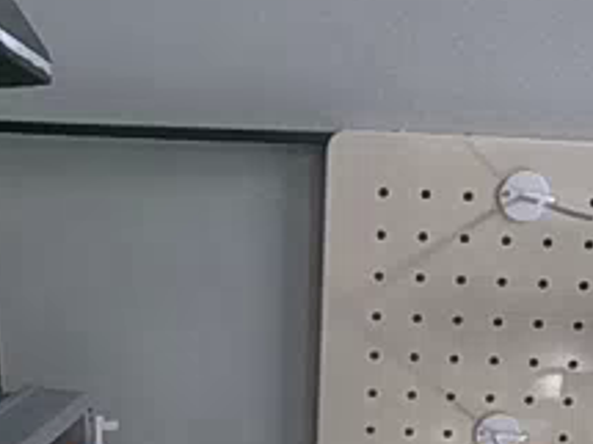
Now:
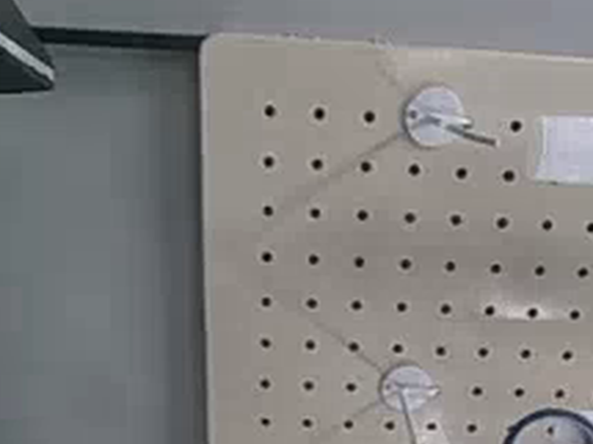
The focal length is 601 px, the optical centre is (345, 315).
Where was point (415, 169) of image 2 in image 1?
[506, 240]
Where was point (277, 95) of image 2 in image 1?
[390, 179]
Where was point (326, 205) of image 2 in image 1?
[429, 271]
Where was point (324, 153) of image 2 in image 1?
[428, 227]
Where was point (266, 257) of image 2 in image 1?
[376, 317]
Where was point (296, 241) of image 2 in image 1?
[402, 302]
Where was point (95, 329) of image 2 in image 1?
[217, 381]
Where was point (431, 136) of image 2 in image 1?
[522, 212]
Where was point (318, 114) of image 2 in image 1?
[425, 195]
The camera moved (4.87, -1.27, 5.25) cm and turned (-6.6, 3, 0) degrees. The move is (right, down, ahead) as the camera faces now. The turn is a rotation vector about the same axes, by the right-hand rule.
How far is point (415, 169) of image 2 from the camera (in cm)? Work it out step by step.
In image 1: (506, 240)
Lens distortion: small
Without the rotation = (506, 240) rotated by (6.6, -3, 0) degrees = (476, 170)
Shift in x = 476 - 415 = 61 px
Pixels from centre = 476 - 345 = 131 px
Depth = (focal length × move right - pixels from centre × move ahead) / shift = (601 × 4.87 - 131 × 5.25) / 61 = (2926.87 - 687.75) / 61 = 2239.12 / 61 = 36.7 cm
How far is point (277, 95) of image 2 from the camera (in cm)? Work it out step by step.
In image 1: (390, 179)
Lens distortion: small
Without the rotation = (390, 179) rotated by (6.6, -3, 0) degrees = (359, 104)
Shift in x = 359 - 277 = 82 px
Pixels from centre = 359 - 345 = 14 px
Depth = (focal length × move right - pixels from centre × move ahead) / shift = (601 × 4.87 - 14 × 5.25) / 82 = (2926.87 - 73.5) / 82 = 2853.37 / 82 = 34.8 cm
